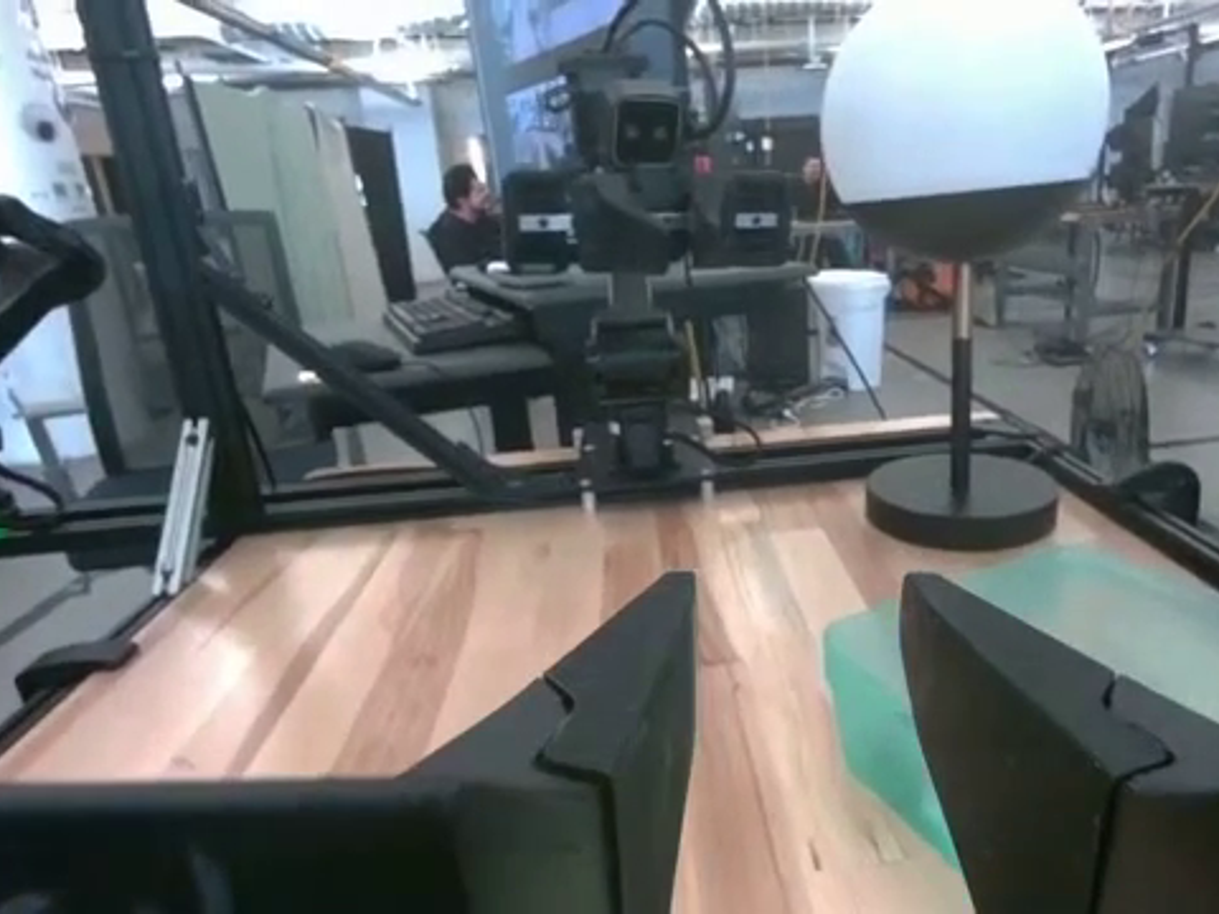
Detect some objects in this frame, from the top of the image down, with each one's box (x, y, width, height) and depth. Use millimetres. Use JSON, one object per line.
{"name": "white globe table lamp", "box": [820, 0, 290, 548], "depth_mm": 525}
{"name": "black office chair", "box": [69, 213, 269, 358], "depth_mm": 1861}
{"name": "white bucket", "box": [808, 269, 83, 122], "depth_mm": 4205}
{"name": "black keyboard", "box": [386, 295, 140, 60], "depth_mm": 1181}
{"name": "black desk", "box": [264, 320, 295, 132], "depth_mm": 1096}
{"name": "black computer mouse", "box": [330, 340, 71, 33], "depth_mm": 1036}

